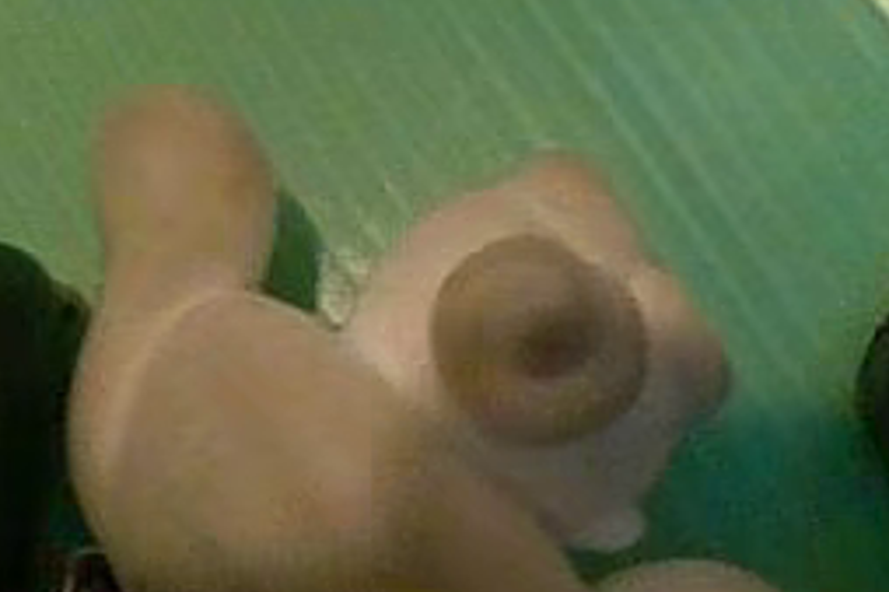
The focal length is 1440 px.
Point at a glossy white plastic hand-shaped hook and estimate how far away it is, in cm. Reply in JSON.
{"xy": [337, 513], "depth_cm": 7.7}
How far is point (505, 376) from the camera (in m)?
0.083
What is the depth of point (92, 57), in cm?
11.4
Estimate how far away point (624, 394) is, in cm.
8.6
